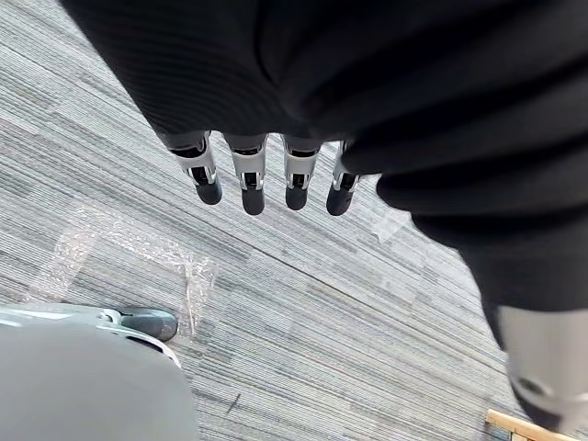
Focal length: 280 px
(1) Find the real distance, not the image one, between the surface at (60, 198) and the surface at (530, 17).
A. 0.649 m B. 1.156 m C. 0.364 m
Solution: A. 0.649 m
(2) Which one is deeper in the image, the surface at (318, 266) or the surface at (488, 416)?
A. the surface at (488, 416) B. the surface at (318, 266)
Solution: A. the surface at (488, 416)
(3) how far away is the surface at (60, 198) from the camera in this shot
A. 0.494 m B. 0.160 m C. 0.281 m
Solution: A. 0.494 m
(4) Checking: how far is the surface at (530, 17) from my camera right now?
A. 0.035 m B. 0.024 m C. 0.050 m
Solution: A. 0.035 m
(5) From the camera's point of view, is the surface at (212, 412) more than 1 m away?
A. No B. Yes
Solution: A. No
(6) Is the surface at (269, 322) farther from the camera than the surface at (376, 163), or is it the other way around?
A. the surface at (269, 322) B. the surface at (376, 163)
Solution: A. the surface at (269, 322)
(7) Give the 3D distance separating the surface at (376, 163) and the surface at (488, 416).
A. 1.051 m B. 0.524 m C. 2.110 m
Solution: A. 1.051 m
